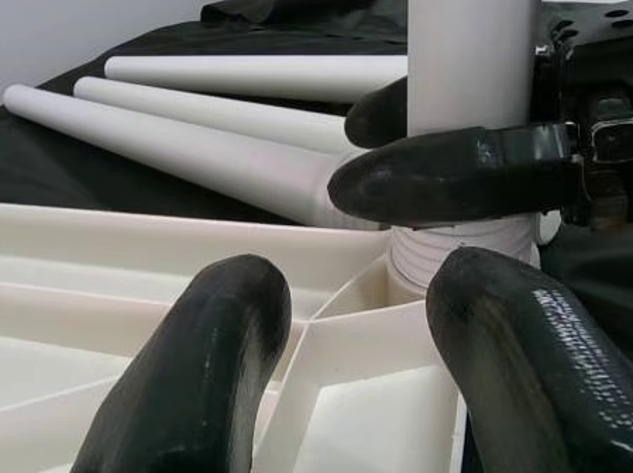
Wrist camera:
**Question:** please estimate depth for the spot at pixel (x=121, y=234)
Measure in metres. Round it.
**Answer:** Approx. 0.26m

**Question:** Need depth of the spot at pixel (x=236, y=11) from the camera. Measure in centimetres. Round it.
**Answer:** Approx. 66cm

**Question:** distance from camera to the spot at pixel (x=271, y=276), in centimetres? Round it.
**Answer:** Approx. 10cm

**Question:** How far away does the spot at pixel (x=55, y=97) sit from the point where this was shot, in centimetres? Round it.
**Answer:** Approx. 45cm

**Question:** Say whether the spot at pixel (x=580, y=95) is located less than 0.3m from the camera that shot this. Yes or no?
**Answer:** Yes

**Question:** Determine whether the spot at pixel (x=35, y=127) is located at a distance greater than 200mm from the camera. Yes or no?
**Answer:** Yes

